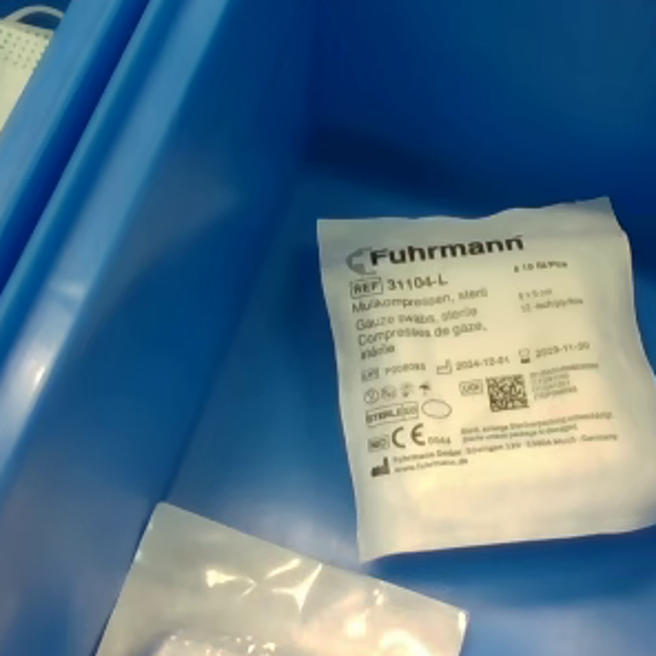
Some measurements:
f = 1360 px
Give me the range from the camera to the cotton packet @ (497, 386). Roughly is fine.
31 cm

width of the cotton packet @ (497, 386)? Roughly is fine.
7 cm

